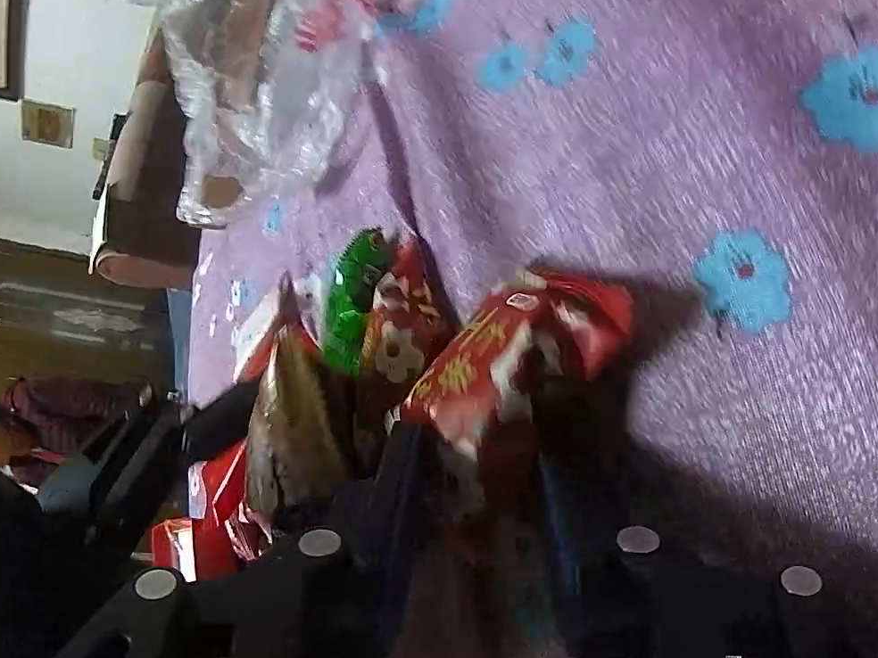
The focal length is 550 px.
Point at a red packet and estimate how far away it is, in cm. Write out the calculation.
Position in the image: (540, 327)
Edge pixels: (445, 476), (579, 277)
Apparent span = sqrt((579 - 445)^2 + (476 - 277)^2) = 240 px
True span ≈ 5.2 cm
Depth = focal length * true span / apparent span = 550 * 5.2 / 240 = 11.9 cm
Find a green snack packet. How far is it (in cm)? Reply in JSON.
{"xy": [361, 263], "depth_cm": 20.0}
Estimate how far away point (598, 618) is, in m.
0.07
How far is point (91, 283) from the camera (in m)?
2.84
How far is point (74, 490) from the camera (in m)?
0.16
